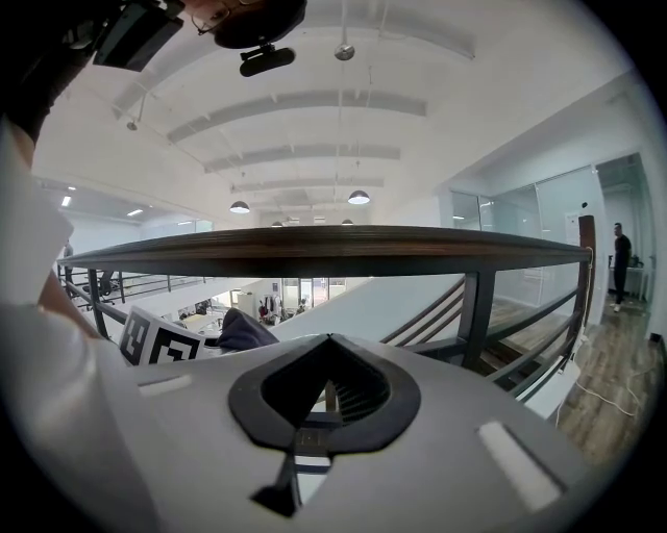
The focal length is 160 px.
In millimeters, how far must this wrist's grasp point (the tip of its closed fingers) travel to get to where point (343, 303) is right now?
1580

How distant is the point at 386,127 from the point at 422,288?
3090 mm

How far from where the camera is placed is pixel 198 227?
14.268 ft

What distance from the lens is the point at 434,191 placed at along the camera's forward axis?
2.469 meters

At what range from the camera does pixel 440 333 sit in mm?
1628

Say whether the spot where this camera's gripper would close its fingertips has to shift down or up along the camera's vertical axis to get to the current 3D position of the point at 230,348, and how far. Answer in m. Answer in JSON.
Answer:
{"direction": "down", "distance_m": 0.074}

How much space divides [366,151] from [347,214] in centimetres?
355.1

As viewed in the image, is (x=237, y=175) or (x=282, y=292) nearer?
(x=237, y=175)

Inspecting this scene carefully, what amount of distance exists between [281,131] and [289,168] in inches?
51.20

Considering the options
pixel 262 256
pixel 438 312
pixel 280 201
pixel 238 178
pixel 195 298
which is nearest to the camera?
pixel 262 256

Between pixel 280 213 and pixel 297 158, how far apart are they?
3.704 m

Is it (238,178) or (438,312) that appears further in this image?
(238,178)

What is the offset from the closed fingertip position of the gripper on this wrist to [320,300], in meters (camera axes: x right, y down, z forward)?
(-0.505, 1.874, 7.495)

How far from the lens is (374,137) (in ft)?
9.364

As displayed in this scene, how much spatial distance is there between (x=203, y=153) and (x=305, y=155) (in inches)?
99.86

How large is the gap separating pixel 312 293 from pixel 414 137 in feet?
22.814

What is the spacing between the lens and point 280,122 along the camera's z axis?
237.0 cm

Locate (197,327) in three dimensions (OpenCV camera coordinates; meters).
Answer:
(-3.855, 1.923, 3.577)

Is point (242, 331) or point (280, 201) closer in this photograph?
point (242, 331)

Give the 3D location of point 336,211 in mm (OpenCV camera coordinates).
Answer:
(228, -2168, 6758)

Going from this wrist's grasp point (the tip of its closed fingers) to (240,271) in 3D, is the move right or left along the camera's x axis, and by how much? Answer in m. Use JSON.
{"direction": "left", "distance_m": 0.124}

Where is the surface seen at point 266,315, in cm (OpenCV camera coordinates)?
(-312.8, 266.2, 712.6)

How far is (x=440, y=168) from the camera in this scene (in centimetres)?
211.8

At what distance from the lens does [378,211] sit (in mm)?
5649

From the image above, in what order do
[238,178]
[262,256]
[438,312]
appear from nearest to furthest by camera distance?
[262,256] < [438,312] < [238,178]

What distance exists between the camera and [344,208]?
6.739 meters

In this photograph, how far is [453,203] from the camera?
2.770 m
